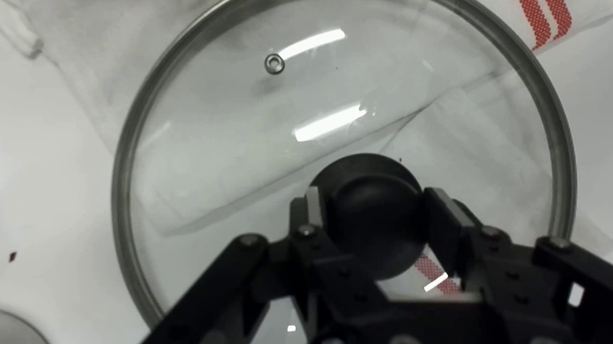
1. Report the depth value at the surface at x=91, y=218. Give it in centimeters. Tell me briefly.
The surface at x=91, y=218 is at a depth of 22.6 cm.
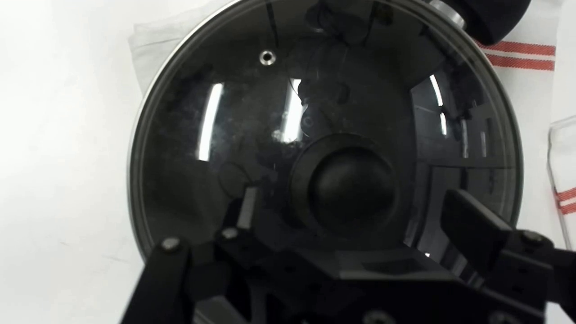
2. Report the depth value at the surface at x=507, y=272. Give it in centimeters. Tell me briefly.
The surface at x=507, y=272 is at a depth of 9.1 cm.
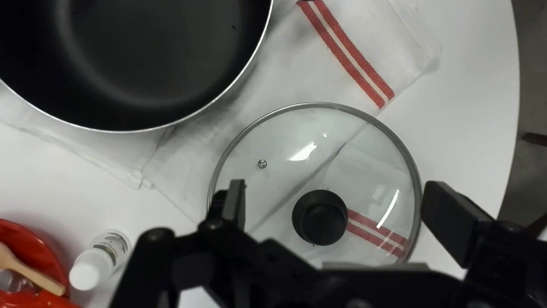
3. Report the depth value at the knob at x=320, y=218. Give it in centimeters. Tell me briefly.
The knob at x=320, y=218 is at a depth of 33.1 cm.
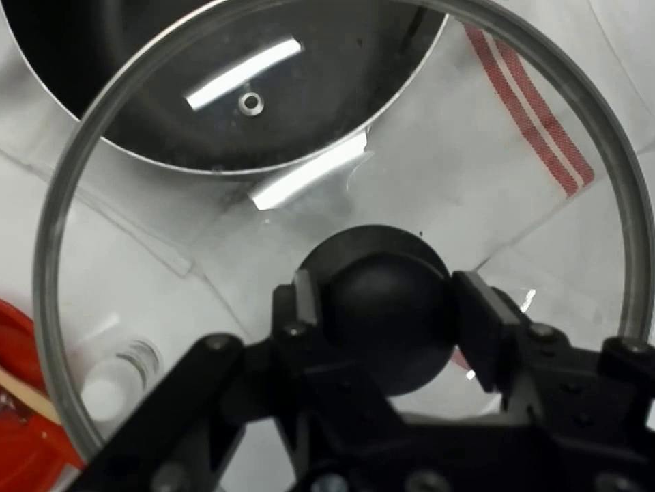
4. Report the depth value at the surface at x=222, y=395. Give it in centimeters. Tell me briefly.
The surface at x=222, y=395 is at a depth of 10.2 cm.
